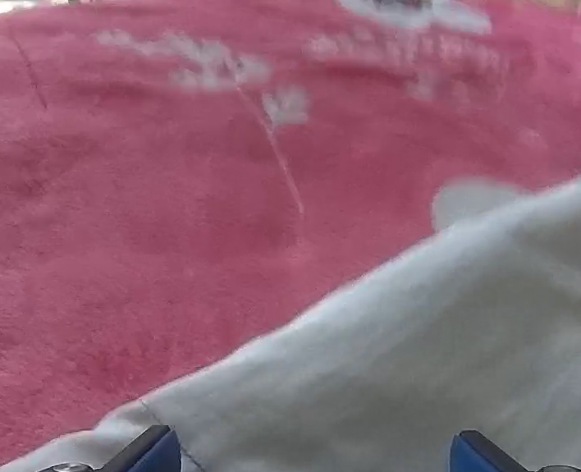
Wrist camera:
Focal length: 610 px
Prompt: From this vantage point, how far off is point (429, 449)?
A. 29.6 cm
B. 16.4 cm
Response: B

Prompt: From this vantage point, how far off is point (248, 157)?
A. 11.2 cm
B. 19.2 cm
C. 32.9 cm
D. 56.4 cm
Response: C

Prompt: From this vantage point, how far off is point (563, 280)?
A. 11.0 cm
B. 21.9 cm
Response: B

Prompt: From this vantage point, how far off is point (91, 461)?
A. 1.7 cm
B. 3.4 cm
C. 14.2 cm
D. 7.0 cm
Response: C

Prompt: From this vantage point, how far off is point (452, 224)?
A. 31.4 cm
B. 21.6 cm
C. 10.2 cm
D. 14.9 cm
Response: A

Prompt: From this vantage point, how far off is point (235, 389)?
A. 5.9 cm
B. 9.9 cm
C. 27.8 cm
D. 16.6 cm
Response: D

